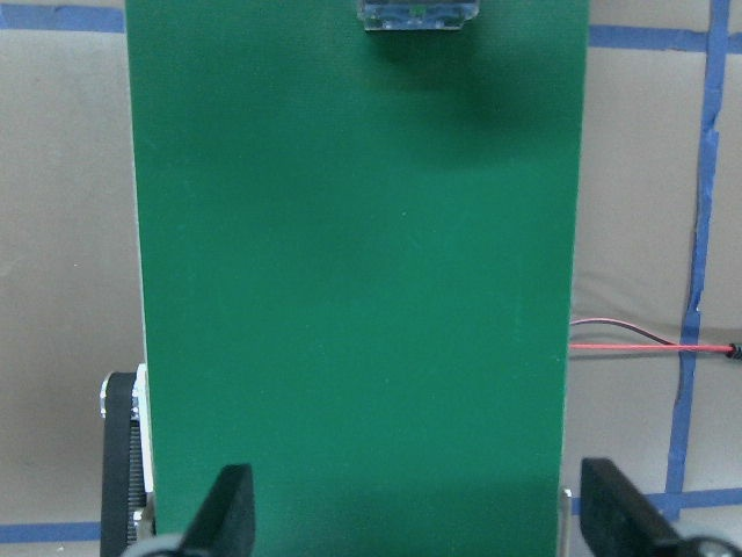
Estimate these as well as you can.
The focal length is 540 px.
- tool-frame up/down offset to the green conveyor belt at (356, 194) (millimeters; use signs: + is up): 83
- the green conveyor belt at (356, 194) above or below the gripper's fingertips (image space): above
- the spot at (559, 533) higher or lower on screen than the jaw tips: lower
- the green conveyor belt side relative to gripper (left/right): left
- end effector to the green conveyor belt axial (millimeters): 30
